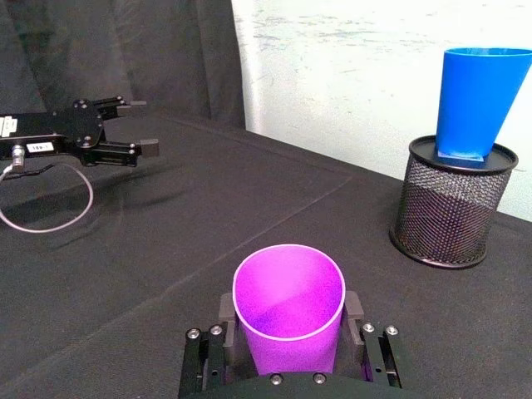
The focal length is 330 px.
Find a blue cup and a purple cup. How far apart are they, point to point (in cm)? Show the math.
Blue cup: pixel (483, 79), depth ~ 24.1 cm
Purple cup: pixel (288, 286), depth ~ 17.5 cm
Difference across the image ~ 20.2 cm
Depth difference = 24.1 - 17.5 = 6.6 cm
Distance = sqrt(difference across the image**2 + depth difference**2) = sqrt(20.2**2 + 6.6**2) = 21.3 cm
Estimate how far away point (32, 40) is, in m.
0.639
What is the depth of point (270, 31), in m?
0.886
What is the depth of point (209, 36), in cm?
83.3
